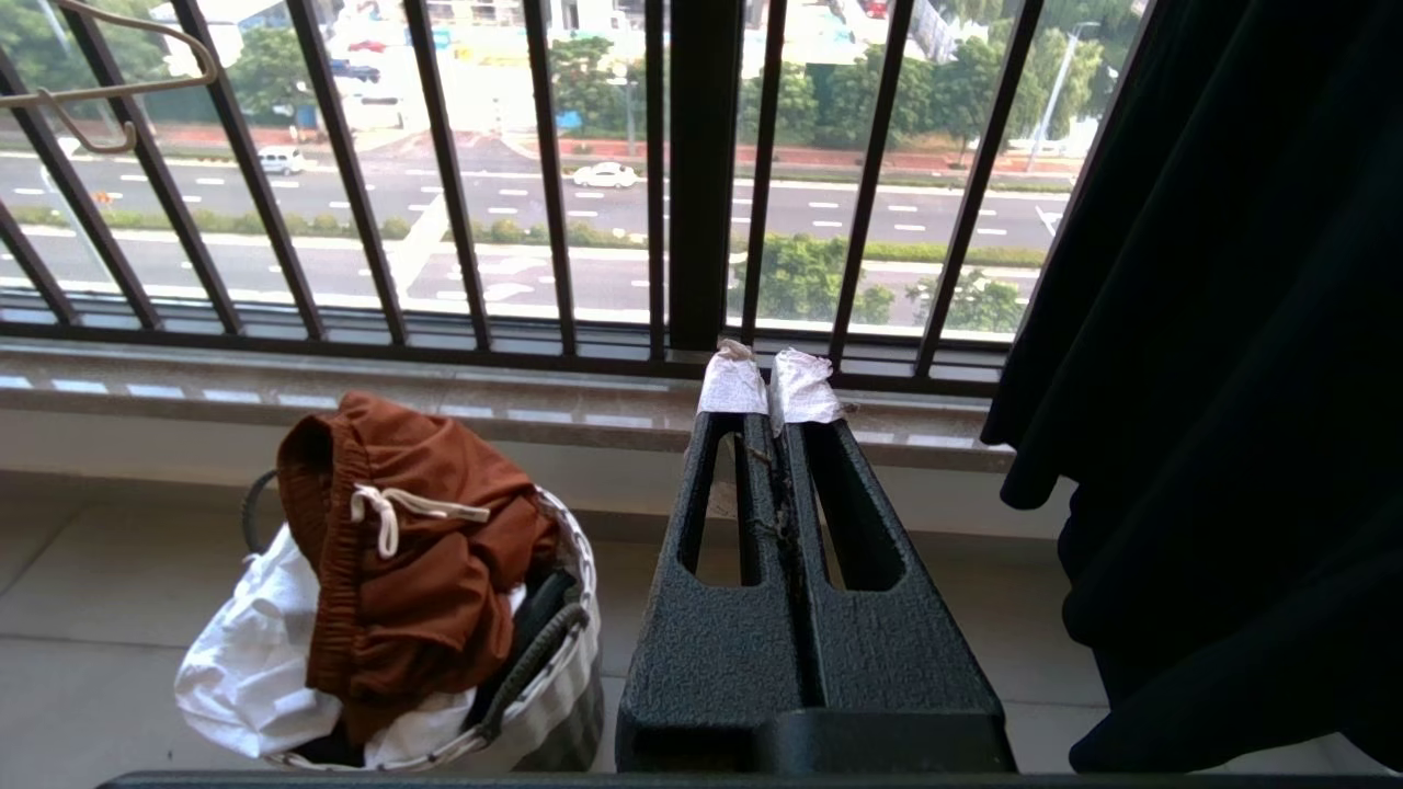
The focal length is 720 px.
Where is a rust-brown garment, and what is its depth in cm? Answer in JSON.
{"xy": [411, 637], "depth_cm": 63.3}
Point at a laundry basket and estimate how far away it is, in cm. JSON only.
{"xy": [538, 732], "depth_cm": 70.7}
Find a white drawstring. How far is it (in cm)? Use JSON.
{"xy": [387, 496], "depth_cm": 67.4}
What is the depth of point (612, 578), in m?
1.163
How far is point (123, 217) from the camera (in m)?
0.977
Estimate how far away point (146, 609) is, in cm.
108.6
